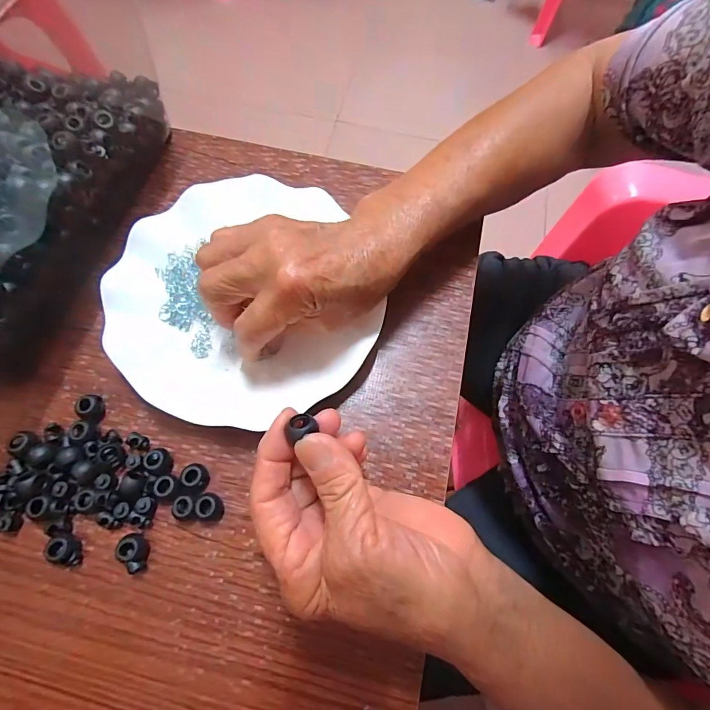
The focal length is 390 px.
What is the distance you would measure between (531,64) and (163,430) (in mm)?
1965

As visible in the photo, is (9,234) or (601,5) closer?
(9,234)

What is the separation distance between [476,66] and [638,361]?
178.1 cm

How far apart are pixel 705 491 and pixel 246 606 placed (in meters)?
0.240

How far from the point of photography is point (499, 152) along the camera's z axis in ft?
0.813

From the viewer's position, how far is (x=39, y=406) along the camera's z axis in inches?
10.12

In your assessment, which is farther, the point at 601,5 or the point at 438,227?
the point at 601,5

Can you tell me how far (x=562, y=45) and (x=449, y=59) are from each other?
1.327 ft

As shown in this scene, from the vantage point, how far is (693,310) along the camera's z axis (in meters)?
0.186

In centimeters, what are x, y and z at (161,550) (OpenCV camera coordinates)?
(-11.2, 11.3, 22.6)

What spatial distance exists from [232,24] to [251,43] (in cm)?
8.0

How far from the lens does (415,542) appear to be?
0.534 feet

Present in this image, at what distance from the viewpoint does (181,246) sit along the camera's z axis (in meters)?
0.286

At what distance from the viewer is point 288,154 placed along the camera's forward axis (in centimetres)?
34.1

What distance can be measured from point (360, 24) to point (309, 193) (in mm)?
1602

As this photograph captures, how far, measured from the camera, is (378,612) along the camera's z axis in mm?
154

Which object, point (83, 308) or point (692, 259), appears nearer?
point (692, 259)

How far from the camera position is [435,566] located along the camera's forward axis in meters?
0.159

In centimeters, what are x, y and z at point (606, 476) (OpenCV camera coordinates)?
(14.3, 6.9, 22.3)

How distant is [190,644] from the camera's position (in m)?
0.212

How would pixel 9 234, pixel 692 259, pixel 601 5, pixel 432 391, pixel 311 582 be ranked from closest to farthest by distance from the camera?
1. pixel 311 582
2. pixel 692 259
3. pixel 9 234
4. pixel 432 391
5. pixel 601 5

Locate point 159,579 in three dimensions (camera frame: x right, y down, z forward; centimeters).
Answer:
(-11.1, 12.8, 22.2)

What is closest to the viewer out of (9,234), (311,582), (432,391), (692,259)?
(311,582)
